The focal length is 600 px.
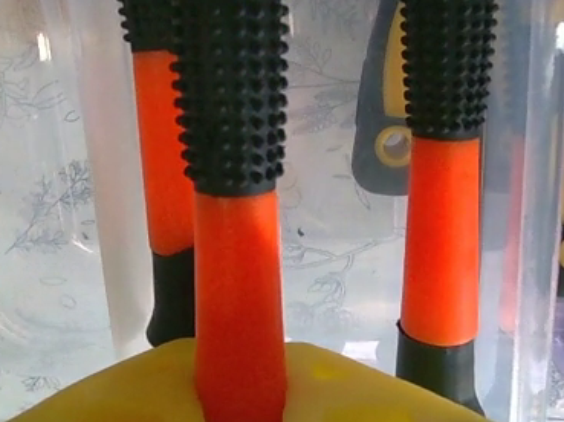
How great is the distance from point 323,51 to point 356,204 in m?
0.056

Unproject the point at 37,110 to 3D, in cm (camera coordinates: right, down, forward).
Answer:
(-9.1, -3.7, 21.2)

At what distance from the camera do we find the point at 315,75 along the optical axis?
0.662 feet

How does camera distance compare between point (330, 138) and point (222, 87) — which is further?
point (330, 138)

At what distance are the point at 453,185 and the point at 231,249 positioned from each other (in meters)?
0.037

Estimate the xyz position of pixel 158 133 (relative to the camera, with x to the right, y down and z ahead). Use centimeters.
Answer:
(-1.8, -1.1, 8.5)

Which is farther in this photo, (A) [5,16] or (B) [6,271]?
(B) [6,271]

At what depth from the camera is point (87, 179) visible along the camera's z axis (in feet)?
0.722

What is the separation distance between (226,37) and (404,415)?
1.92 inches

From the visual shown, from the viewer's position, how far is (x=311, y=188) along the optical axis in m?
0.216

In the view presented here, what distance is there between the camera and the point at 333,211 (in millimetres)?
218

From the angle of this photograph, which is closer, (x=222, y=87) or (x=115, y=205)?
(x=222, y=87)

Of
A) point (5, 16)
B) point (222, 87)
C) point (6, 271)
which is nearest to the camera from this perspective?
point (222, 87)

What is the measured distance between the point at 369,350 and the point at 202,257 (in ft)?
0.582

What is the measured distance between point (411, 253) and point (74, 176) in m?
0.161

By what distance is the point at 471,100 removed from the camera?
0.085 metres

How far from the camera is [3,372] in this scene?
0.830 ft

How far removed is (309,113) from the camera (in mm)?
206

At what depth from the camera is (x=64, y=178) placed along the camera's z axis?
8.68 inches

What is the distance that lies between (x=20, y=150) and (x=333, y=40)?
0.123m

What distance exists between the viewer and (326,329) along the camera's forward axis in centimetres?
23.5

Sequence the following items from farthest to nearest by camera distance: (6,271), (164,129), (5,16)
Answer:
(6,271) → (5,16) → (164,129)

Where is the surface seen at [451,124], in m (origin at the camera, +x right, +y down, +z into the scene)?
(0.024, -0.012, 0.085)
